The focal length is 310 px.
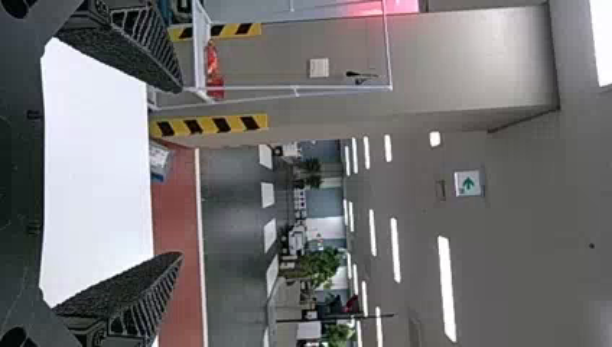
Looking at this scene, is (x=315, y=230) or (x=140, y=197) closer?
(x=140, y=197)

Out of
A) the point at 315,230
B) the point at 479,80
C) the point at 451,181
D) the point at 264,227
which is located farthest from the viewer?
the point at 315,230

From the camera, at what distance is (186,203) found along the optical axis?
2755 mm

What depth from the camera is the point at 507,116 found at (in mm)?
2218

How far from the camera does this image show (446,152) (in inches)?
148.19

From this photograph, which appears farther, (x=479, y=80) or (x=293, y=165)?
(x=293, y=165)

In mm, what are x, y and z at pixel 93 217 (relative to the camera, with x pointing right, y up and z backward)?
(-257, -55, -373)

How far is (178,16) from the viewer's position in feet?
6.95

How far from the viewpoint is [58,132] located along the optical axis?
33.0 centimetres

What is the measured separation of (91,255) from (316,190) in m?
11.06

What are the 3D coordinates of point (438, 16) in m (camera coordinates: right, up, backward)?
(0.873, 1.029, -2.054)

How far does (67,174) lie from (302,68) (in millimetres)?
1875

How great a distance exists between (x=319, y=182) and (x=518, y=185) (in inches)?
354.85

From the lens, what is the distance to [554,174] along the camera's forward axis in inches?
81.90

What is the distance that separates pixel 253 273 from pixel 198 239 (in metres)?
2.55

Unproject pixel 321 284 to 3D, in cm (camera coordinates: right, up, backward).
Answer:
(42.7, -318.4, -889.0)

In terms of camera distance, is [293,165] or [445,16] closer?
[445,16]

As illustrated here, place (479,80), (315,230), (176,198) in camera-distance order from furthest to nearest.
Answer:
(315,230) > (176,198) > (479,80)

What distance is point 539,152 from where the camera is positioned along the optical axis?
2218 millimetres

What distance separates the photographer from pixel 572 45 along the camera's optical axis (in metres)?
1.88

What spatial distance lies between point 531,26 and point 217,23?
208.6cm

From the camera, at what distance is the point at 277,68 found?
206.8 centimetres

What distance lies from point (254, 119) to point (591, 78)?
1996 millimetres
